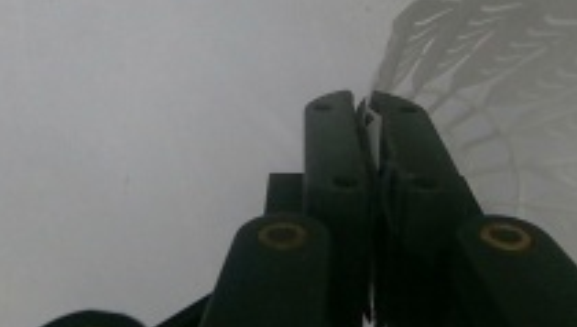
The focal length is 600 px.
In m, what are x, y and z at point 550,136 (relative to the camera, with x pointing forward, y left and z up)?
(0.145, -0.065, 0.007)

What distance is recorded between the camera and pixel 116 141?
17.2 centimetres

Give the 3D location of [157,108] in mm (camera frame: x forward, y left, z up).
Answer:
(171, 37, 16)

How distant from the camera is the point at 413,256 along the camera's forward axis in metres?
0.079

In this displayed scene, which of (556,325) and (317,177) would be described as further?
(317,177)

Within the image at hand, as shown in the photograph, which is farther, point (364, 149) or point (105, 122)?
point (105, 122)

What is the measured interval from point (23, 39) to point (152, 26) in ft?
0.133

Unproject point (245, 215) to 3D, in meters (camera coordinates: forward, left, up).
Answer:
(0.164, 0.011, -0.014)

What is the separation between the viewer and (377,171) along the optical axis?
9.4 centimetres

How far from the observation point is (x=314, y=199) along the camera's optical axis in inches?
3.26

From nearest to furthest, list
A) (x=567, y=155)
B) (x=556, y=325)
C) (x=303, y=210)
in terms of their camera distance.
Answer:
(x=556, y=325) → (x=303, y=210) → (x=567, y=155)

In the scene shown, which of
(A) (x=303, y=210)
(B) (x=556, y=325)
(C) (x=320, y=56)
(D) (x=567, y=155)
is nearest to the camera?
(B) (x=556, y=325)

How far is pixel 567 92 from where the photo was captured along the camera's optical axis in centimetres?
14.5

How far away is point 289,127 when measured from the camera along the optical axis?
0.164 meters

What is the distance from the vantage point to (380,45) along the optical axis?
0.162 metres

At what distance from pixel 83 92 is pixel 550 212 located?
0.132m

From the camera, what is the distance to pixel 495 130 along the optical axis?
0.148 m

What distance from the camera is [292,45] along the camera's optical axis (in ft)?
0.544

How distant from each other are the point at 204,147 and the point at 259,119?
17mm

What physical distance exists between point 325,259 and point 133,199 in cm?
11.2

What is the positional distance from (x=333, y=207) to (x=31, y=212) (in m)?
0.122

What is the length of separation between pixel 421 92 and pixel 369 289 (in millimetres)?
82
